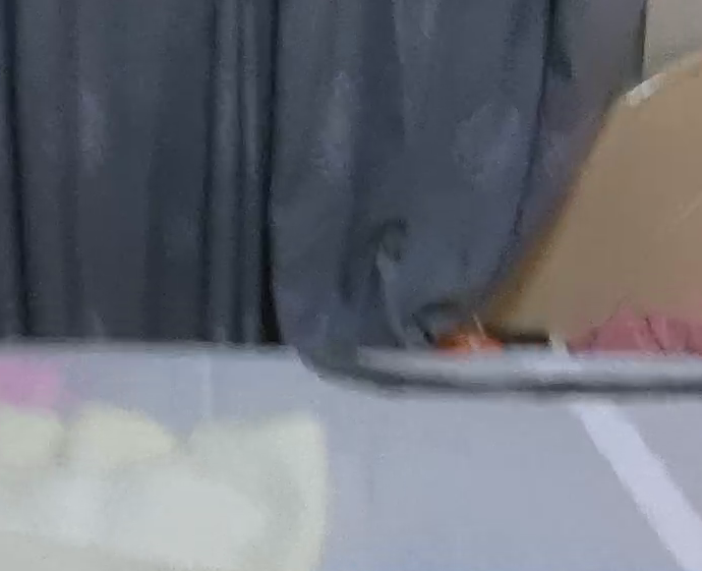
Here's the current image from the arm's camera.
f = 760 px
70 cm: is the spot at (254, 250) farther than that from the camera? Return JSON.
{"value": true}
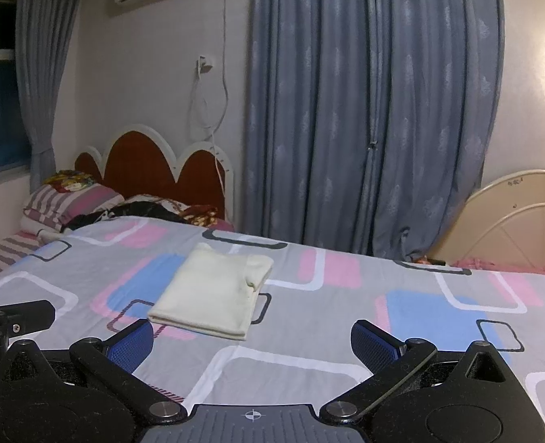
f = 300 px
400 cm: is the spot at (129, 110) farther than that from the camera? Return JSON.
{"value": false}
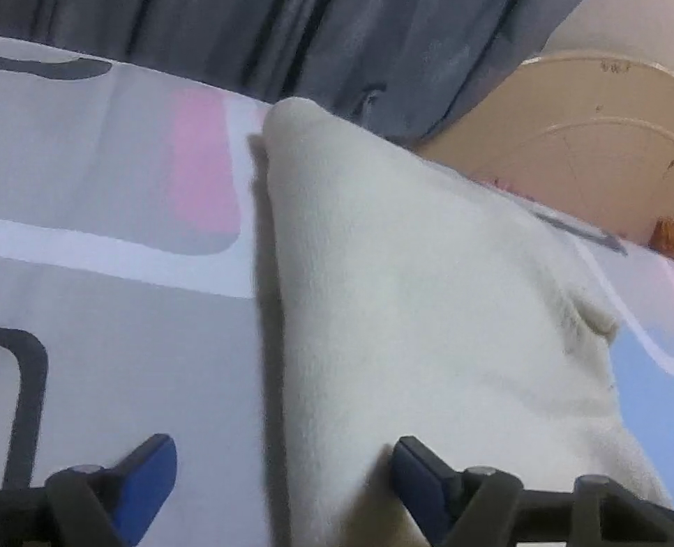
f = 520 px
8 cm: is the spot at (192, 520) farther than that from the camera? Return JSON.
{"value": true}
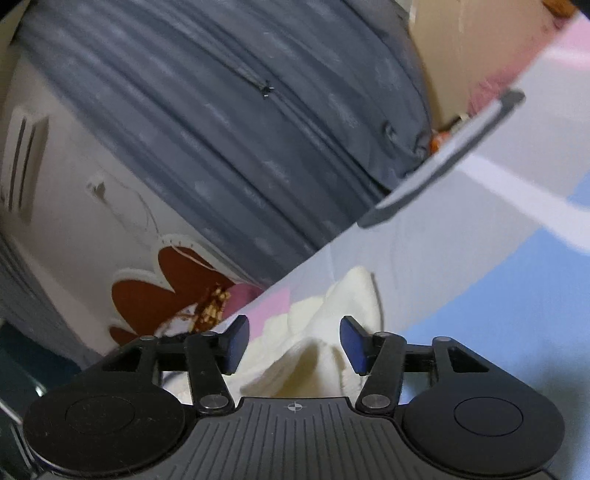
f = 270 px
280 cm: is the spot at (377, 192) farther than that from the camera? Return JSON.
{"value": false}
